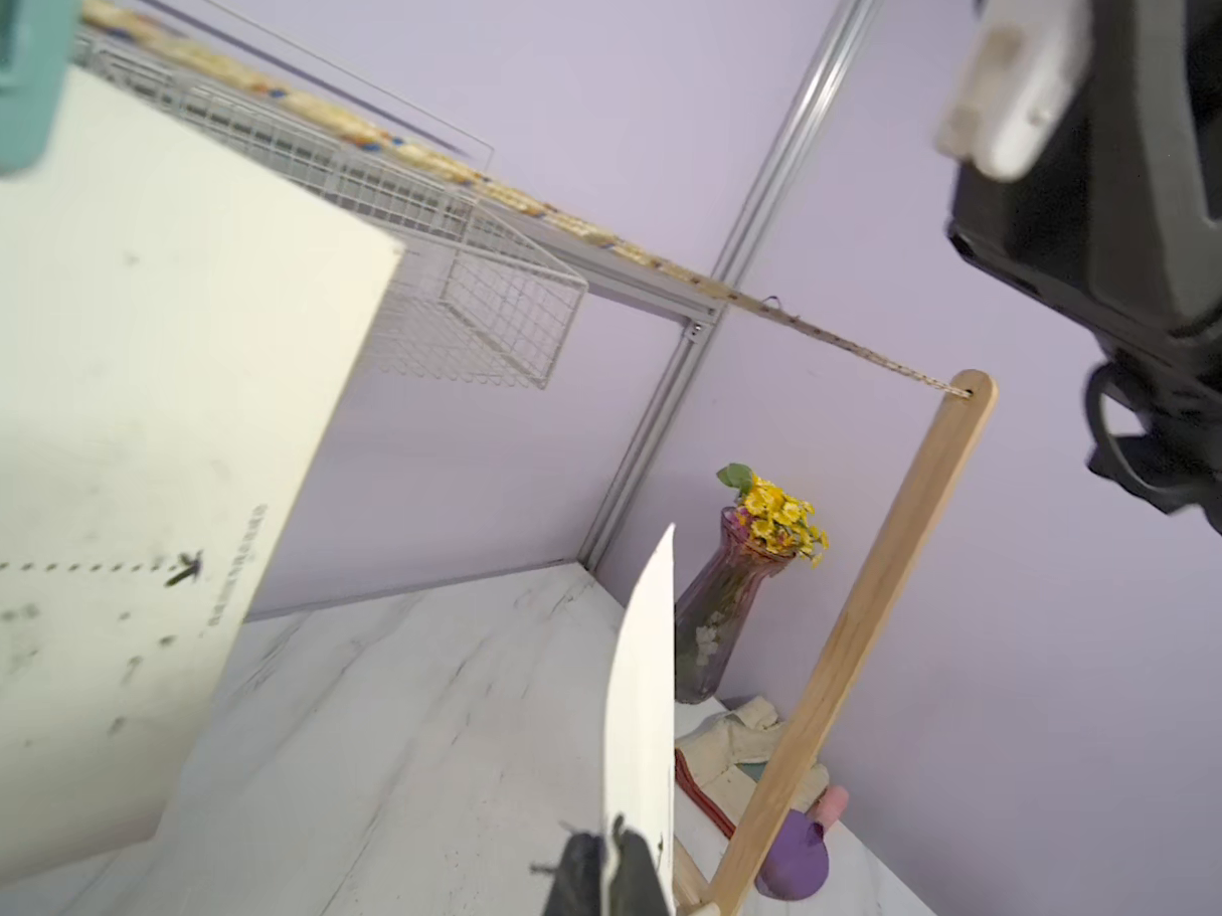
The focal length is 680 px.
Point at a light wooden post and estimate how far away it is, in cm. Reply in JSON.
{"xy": [954, 432], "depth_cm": 43.0}
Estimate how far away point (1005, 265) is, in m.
0.182
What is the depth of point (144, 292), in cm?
10.2
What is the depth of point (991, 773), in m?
0.735
